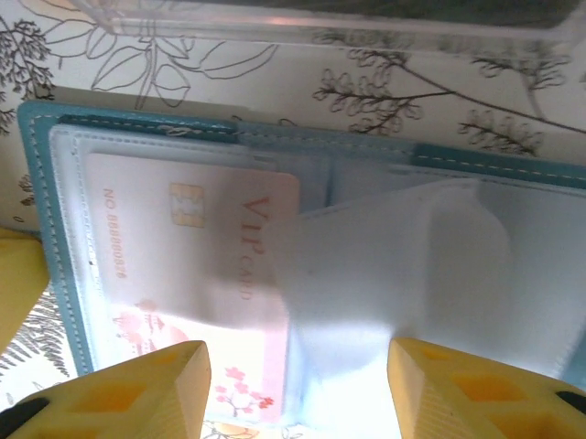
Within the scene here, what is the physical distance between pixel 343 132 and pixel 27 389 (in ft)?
0.54

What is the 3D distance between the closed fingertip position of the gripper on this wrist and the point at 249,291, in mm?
22

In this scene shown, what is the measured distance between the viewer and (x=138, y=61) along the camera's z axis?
87 mm

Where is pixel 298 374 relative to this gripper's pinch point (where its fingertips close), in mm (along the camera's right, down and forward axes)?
(0, 12, 16)

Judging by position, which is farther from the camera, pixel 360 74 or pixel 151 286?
pixel 151 286

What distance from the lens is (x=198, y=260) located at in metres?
0.10

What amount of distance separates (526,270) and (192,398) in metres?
0.09

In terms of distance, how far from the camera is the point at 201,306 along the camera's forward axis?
0.10 m

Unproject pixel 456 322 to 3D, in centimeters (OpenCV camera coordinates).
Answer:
(4.3, 2.7, 9.4)

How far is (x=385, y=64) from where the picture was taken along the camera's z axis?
0.08 m

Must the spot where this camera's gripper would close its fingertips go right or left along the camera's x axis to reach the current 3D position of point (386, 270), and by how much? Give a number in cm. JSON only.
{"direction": "right", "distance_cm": 2.2}

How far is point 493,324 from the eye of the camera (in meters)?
0.09

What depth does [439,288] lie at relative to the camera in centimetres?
9.1

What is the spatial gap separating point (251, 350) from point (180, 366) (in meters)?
0.03

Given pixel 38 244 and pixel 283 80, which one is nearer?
pixel 283 80

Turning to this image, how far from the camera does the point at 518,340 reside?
9.6 centimetres

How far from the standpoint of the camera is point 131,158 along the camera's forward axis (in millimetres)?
92

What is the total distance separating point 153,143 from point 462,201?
7.7 cm

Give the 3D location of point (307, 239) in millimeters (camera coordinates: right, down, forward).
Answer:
(3, 5, 91)

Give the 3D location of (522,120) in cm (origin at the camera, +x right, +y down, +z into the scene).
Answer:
(5.1, -2.2, 8.0)

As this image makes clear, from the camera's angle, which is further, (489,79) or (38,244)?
(38,244)

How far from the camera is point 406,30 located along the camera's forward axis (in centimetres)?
7.6

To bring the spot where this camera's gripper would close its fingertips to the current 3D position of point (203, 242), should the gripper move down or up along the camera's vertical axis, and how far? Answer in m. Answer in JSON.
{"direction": "up", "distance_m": 0.029}

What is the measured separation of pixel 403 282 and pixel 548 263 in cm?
3.6

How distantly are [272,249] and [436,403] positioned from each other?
0.05 metres
